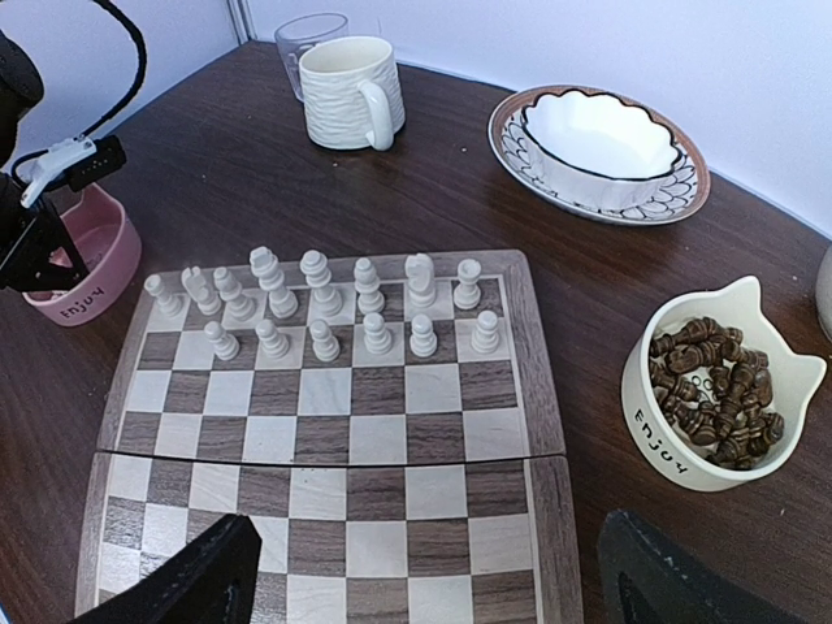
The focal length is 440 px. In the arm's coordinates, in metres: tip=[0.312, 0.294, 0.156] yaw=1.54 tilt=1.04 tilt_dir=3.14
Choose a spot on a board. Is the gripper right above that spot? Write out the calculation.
Board: at (432, 454)
Where the gripper would land: (442, 565)
Gap right in the picture: about -0.005 m
Gap up in the picture: about 0.059 m
Picture right, in the arm's axes = (cos(yaw), sin(yaw)) = (cos(1.54), sin(1.54)) = (0.031, 1.000)
Picture up, in the arm's axes = (-sin(yaw), cos(yaw)) = (-1.000, 0.031)
Move = gap right * picture right + gap up * picture up = -0.005 * (0.031, 1.000) + 0.059 * (-1.000, 0.031) = (-0.059, -0.003) m
Goal = tip + move = (0.312, 0.294) + (-0.059, -0.003) = (0.253, 0.291) m
Length of the move = sqrt((-0.059)^2 + (-0.003)^2) = 0.059 m
Lined up (within 0.02 m)? 0.059 >= 0.02, so no
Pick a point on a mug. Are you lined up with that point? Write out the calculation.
Mug: at (354, 107)
Where the gripper would land: (442, 565)
Gap right in the picture: about -0.067 m
Gap up in the picture: about 0.354 m
Picture right, in the arm's axes = (cos(yaw), sin(yaw)) = (cos(1.54), sin(1.54)) = (0.031, 1.000)
Picture up, in the arm's axes = (-sin(yaw), cos(yaw)) = (-1.000, 0.031)
Move = gap right * picture right + gap up * picture up = -0.067 * (0.031, 1.000) + 0.354 * (-1.000, 0.031) = (-0.356, -0.056) m
Goal = tip + move = (0.312, 0.294) + (-0.356, -0.056) = (-0.044, 0.238) m
Length of the move = sqrt((-0.356)^2 + (-0.056)^2) = 0.360 m
Lined up (within 0.02 m)? 0.360 >= 0.02, so no
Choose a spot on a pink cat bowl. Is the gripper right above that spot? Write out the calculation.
Pink cat bowl: at (96, 246)
Where the gripper would land: (442, 565)
Gap right in the picture: about -0.328 m
Gap up in the picture: about 0.245 m
Picture right, in the arm's axes = (cos(yaw), sin(yaw)) = (cos(1.54), sin(1.54)) = (0.031, 1.000)
Picture up, in the arm's axes = (-sin(yaw), cos(yaw)) = (-1.000, 0.031)
Move = gap right * picture right + gap up * picture up = -0.328 * (0.031, 1.000) + 0.245 * (-1.000, 0.031) = (-0.255, -0.320) m
Goal = tip + move = (0.312, 0.294) + (-0.255, -0.320) = (0.057, -0.026) m
Length of the move = sqrt((-0.255)^2 + (-0.320)^2) = 0.409 m
Lined up (within 0.02 m)? 0.409 >= 0.02, so no
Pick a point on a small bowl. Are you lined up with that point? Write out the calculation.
Small bowl: at (735, 304)
Where the gripper would land: (442, 565)
Gap right in the picture: about 0.204 m
Gap up in the picture: about 0.135 m
Picture right, in the arm's axes = (cos(yaw), sin(yaw)) = (cos(1.54), sin(1.54)) = (0.031, 1.000)
Picture up, in the arm's axes = (-sin(yaw), cos(yaw)) = (-1.000, 0.031)
Move = gap right * picture right + gap up * picture up = 0.204 * (0.031, 1.000) + 0.135 * (-1.000, 0.031) = (-0.129, 0.208) m
Goal = tip + move = (0.312, 0.294) + (-0.129, 0.208) = (0.183, 0.502) m
Length of the move = sqrt((-0.129)^2 + 0.208^2) = 0.245 m
Lined up (within 0.02 m)? 0.245 >= 0.02, so no
